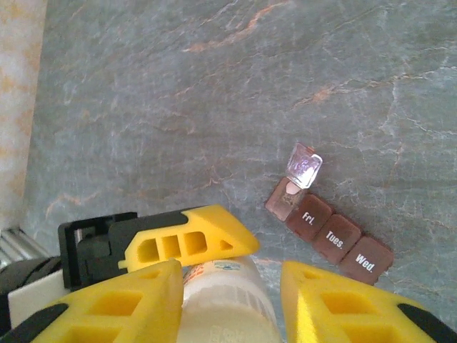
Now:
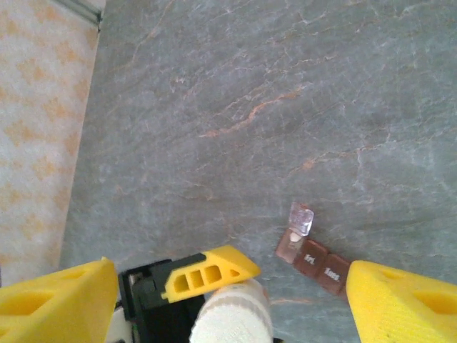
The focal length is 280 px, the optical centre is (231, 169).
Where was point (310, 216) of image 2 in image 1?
[316, 163]
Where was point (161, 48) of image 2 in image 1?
out of view
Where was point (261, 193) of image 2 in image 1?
[255, 129]
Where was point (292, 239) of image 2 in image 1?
[288, 191]
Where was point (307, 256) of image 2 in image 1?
[305, 214]
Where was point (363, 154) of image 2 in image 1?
[402, 85]
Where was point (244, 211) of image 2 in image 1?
[232, 150]
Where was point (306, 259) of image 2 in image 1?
[303, 218]
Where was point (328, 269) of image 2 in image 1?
[329, 232]
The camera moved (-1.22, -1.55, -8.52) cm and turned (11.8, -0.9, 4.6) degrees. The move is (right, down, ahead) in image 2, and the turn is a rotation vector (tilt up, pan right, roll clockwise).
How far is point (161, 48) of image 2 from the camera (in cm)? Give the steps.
Match in image 1: out of view, so can't triangulate
Depth by eye ≈ 53.6 cm
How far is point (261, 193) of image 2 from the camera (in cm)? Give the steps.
Match in image 1: (255, 129)
Lens distortion: small
Corrected for the turn = (255, 129) rotated by (-11.8, 0.9, -4.6) degrees = (258, 185)
Shift in y = 185 - 193 = -8 px, too small to triangulate
Depth by eye ≈ 38.8 cm
